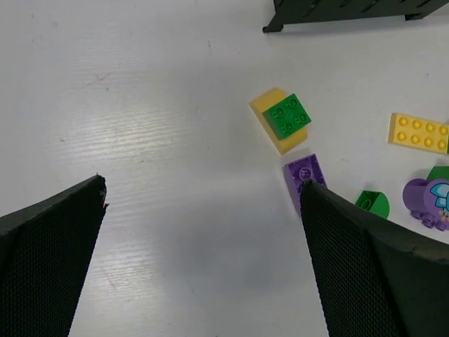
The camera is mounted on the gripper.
Input: To stop the yellow brick at (410, 131) from being pushed sideways into the purple brick at (303, 170), which side of the yellow brick at (410, 131) should a stopper go on, left or right, as the camera sees it?
(A) left
(B) right
Output: (A) left
Input: If the image were rotated 180 degrees in its own plane, which side of the yellow brick at (410, 131) would the purple brick at (303, 170) be on, left or right?
(A) left
(B) right
Output: (B) right
